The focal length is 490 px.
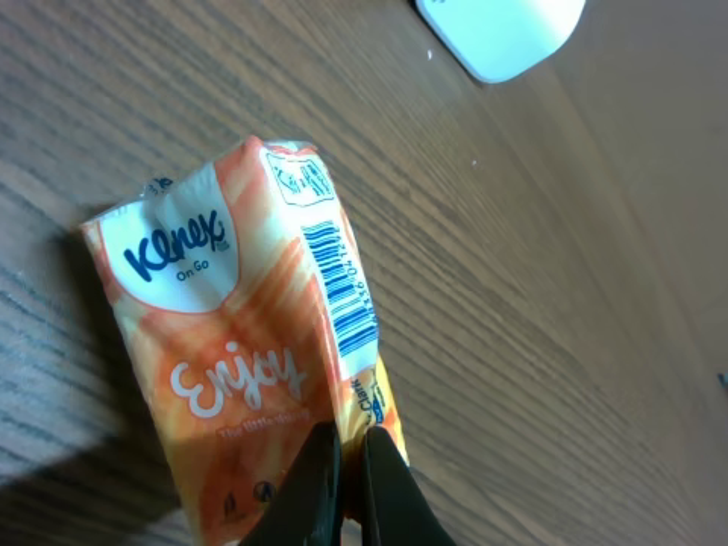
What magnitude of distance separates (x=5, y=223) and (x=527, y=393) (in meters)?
0.258

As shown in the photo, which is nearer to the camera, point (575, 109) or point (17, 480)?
point (17, 480)

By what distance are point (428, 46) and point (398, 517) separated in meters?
0.267

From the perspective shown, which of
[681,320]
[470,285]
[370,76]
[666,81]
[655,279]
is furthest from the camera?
[681,320]

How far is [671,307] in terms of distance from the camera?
1.968ft

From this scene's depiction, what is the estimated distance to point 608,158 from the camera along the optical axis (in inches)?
19.98

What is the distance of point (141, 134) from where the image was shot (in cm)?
13.9

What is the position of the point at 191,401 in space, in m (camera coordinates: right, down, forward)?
(-0.034, 0.025, 0.097)

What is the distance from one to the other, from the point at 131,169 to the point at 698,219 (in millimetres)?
589

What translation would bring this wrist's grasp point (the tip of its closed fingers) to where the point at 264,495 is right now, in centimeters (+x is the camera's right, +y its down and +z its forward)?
(-1.8, 0.9, 0.1)

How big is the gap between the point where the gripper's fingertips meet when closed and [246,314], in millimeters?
34

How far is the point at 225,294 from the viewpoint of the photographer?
0.303 feet

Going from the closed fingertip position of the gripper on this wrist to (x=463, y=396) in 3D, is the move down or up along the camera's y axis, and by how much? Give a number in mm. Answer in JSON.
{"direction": "down", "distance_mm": 24}

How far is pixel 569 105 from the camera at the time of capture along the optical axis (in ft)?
1.468

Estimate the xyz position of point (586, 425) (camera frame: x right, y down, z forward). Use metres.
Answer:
(0.152, 0.104, 0.337)

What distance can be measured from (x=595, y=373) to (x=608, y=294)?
0.092 meters

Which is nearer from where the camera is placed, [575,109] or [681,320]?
[575,109]

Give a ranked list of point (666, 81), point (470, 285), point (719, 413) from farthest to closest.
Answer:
point (719, 413)
point (666, 81)
point (470, 285)

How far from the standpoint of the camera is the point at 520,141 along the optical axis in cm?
34.6

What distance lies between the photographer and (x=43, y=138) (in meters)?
0.119

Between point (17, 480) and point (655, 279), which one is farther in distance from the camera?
point (655, 279)

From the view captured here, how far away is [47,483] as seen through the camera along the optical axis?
10.7 centimetres

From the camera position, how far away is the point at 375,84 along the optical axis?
0.229 m

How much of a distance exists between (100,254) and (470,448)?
0.623 ft

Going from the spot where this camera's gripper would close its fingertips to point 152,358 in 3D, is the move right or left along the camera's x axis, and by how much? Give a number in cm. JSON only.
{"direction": "left", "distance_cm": 4.0}

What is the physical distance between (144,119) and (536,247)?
0.862 feet

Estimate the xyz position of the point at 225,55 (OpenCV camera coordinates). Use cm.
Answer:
(-4.8, -7.5, 16.7)
